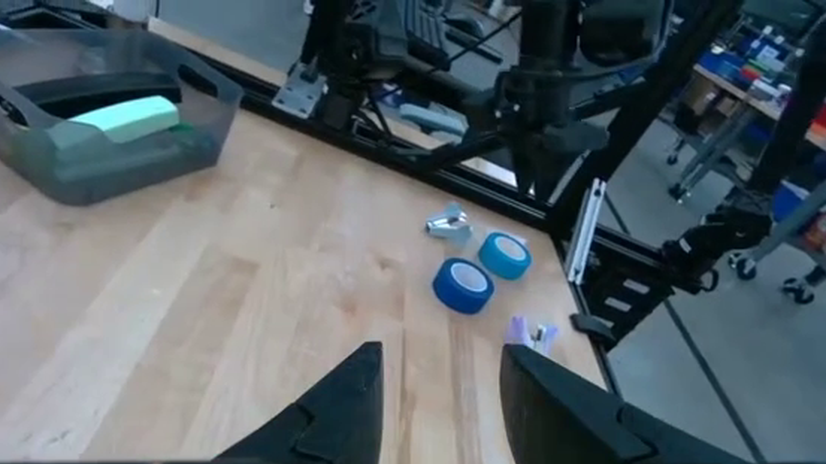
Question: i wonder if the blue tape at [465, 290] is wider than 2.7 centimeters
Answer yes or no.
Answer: Yes.

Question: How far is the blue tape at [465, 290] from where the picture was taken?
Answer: About 486 millimeters.

